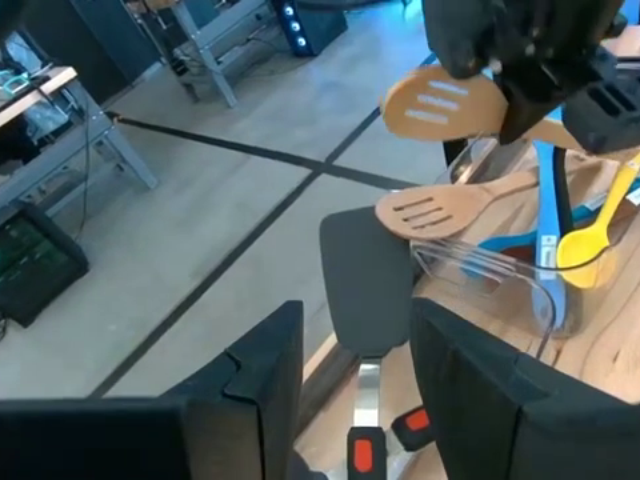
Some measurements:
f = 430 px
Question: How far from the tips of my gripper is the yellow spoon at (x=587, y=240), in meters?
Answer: 0.325m

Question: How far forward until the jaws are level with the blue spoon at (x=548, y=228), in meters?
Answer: 0.263m

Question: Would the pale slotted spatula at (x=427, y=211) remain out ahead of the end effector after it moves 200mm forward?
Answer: Yep

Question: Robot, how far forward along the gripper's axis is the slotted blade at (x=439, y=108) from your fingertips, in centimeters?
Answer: 20.8cm

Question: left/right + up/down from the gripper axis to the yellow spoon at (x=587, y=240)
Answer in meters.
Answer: Right by 0.210m; down by 0.063m

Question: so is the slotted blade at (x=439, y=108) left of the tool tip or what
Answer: Nope

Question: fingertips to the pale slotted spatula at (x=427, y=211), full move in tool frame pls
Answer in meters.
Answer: Right by 0.074m; down by 0.039m; forward by 0.241m

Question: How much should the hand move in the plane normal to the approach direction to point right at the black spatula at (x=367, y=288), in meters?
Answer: Right by 0.026m; down by 0.098m

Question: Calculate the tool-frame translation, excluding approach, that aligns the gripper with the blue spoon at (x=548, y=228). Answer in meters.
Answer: Right by 0.188m; down by 0.060m

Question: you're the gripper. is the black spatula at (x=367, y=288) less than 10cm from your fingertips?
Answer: Nope

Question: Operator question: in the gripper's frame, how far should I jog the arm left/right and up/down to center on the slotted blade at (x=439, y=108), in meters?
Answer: Right by 0.069m; up by 0.042m

